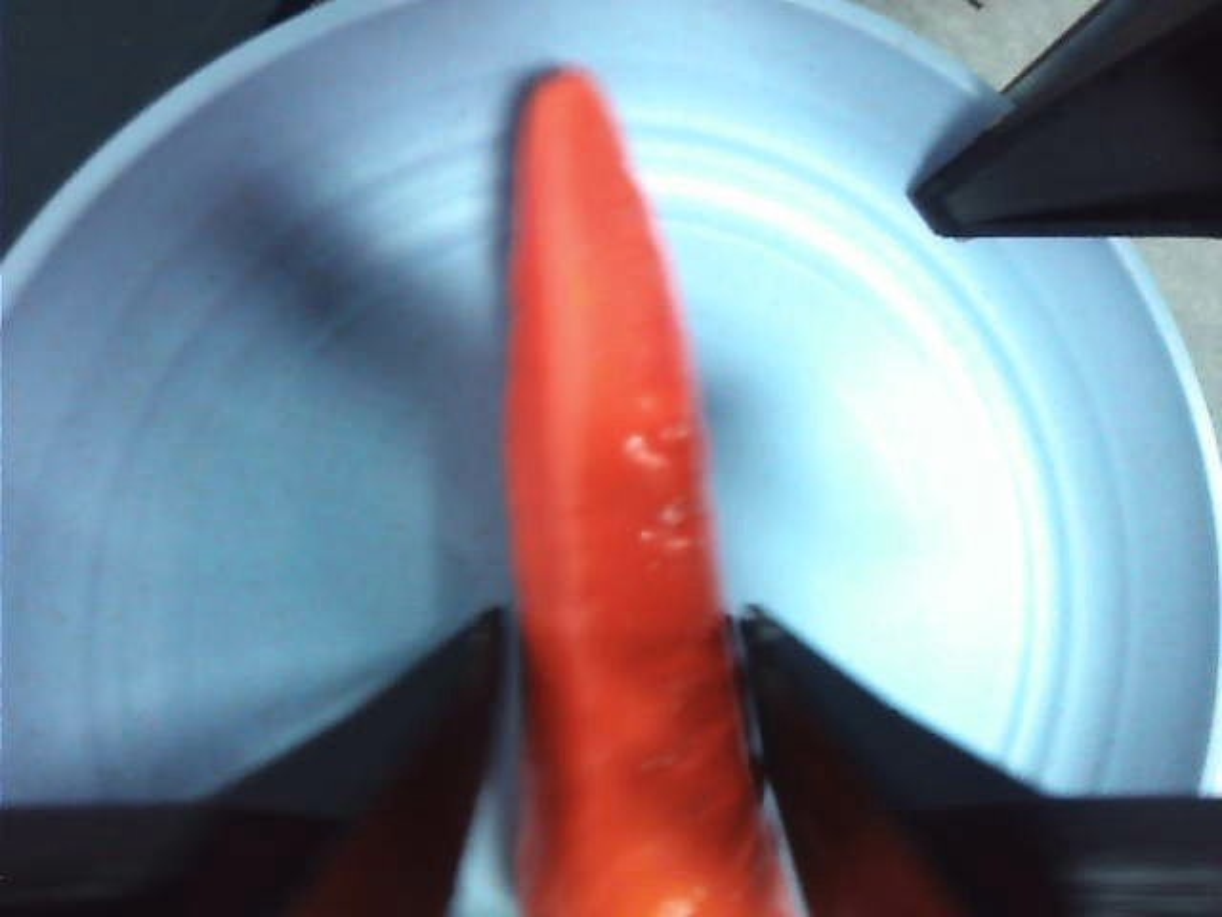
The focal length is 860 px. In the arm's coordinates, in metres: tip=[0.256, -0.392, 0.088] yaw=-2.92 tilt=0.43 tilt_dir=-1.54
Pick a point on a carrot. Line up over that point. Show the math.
Carrot: pixel (611, 499)
Where the gripper would land: (624, 634)
Gap right in the picture ≈ -0.003 m
Gap up in the picture ≈ 0.020 m
Picture right, in the arm's axes = (cos(yaw), sin(yaw)) = (cos(-2.92), sin(-2.92)) = (-0.976, -0.220)
Picture up, in the arm's axes = (-sin(yaw), cos(yaw)) = (0.220, -0.976)
Move = gap right · picture right + gap up · picture up = -0.003 · (-0.976, -0.220) + 0.020 · (0.220, -0.976) = (0.007, -0.019) m
Target = tip + move = (0.256, -0.392) + (0.007, -0.019) = (0.263, -0.411) m
Distance to move = √(0.007² + (-0.019)²) = 0.02025 m
Lined up already (within 0.02 m)? 0.02025 ≥ 0.02, so no
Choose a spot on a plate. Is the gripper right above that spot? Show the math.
Plate: pixel (230, 480)
Where the gripper would land: (624, 634)
Gap right in the picture ≈ -0.061 m
Gap up in the picture ≈ 0.024 m
Picture right, in the arm's axes = (cos(yaw), sin(yaw)) = (cos(-2.92), sin(-2.92)) = (-0.976, -0.220)
Picture up, in the arm's axes = (-sin(yaw), cos(yaw)) = (0.220, -0.976)
Move = gap right · picture right + gap up · picture up = -0.061 · (-0.976, -0.220) + 0.024 · (0.220, -0.976) = (0.065, -0.010) m
Target = tip + move = (0.256, -0.392) + (0.065, -0.010) = (0.321, -0.402) m
Distance to move = √(0.065² + (-0.010)²) = 0.066 m
Lined up (within 0.02 m)? 0.066 ≥ 0.02, so no
